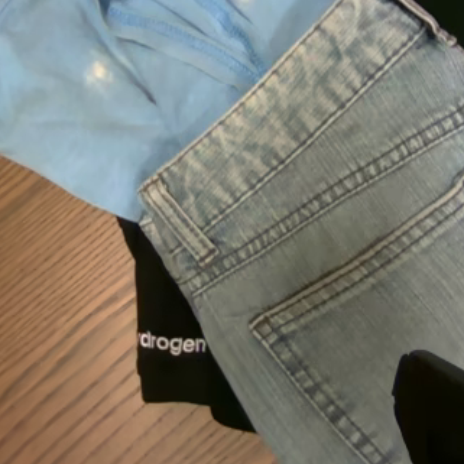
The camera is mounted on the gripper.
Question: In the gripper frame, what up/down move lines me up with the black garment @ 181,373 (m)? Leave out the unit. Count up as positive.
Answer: -0.121

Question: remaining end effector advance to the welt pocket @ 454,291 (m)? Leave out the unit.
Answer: 0.112

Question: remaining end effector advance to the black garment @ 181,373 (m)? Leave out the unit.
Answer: 0.124

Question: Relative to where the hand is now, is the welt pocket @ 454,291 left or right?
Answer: right

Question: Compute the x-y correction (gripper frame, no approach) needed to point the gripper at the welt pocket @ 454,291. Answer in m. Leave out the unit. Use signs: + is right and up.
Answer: [0.131, -0.058]

